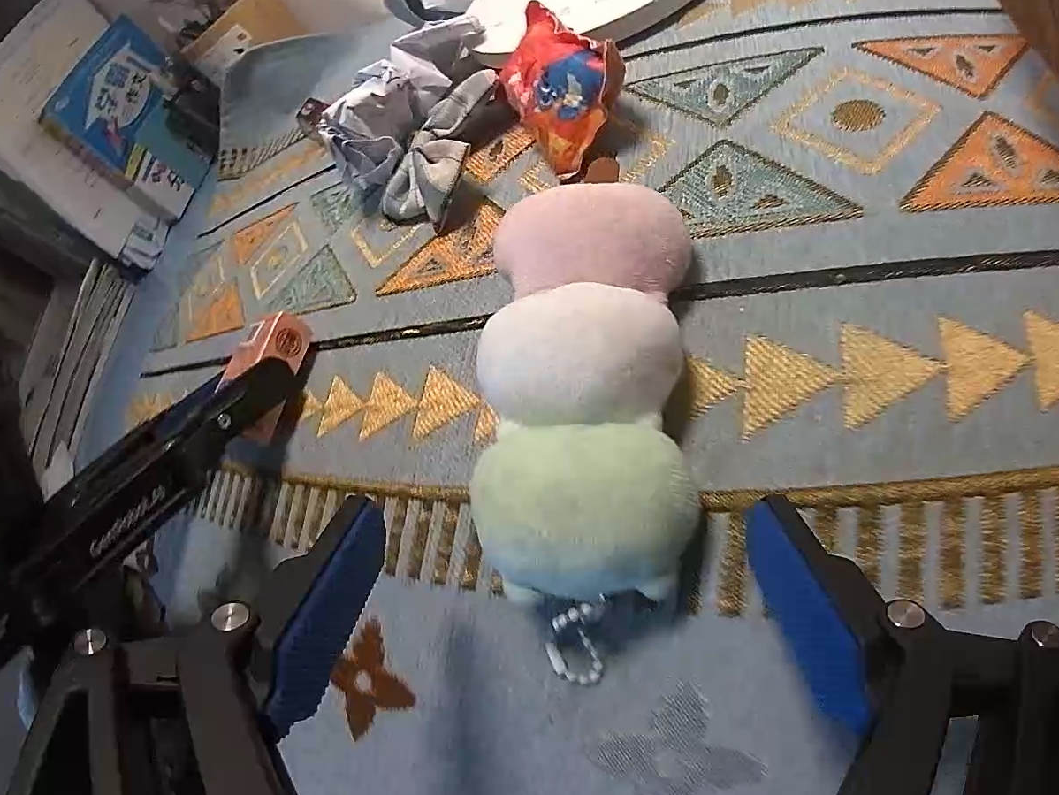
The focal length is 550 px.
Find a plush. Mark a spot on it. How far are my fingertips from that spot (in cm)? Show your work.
Where the fingertips would meet: pixel (567, 508), depth ≈ 12.9 cm
Plush: pixel (588, 350), depth ≈ 12.3 cm
Ahead = object depth - fingertip depth = 12.3 - 12.9 = -0.6 cm
Right of the fingertips ≈ 0.5 cm
Down from the fingertips ≈ -3.8 cm
Total distance = sqrt(ahead^2 + right^2 + down^2) = sqrt((-0.6)^2 + 0.5^2 + (-3.8)^2) = 3.9 cm
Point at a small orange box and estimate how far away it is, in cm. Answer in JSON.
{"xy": [278, 334], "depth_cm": 21.5}
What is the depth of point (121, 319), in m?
0.44
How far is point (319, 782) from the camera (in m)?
0.14
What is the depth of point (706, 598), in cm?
11.9
